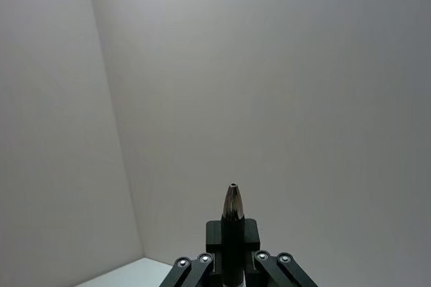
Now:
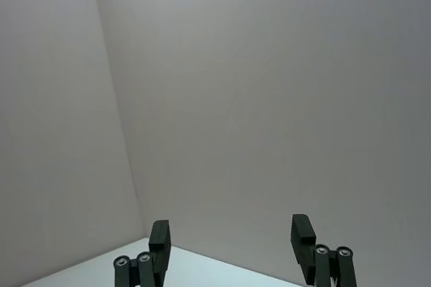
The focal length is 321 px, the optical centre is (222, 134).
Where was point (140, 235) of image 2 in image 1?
[138, 255]
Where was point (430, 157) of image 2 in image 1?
[412, 176]
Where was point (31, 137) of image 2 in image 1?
[34, 159]
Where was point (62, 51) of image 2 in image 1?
[65, 76]
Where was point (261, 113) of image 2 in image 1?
[255, 134]
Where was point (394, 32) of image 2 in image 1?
[373, 61]
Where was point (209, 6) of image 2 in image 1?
[205, 34]
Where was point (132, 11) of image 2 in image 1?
[132, 38]
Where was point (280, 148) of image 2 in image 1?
[274, 168]
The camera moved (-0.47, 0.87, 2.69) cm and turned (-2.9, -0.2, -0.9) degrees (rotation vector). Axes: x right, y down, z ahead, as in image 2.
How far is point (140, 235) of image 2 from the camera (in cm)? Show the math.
Match in image 1: (138, 255)
Lens distortion: small
Without the rotation = (138, 255) rotated by (2.9, 0.2, 0.9) degrees = (139, 235)
Parallax in x = 139 − 140 = -1 px, too small to triangulate
Estimated depth ≈ 94.8 cm
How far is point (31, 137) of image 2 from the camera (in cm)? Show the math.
Match in image 1: (34, 159)
Lens distortion: small
Without the rotation = (34, 159) rotated by (2.9, 0.2, 0.9) degrees = (36, 140)
Parallax in x = 36 − 31 = 5 px, too small to triangulate
Estimated depth ≈ 77.1 cm
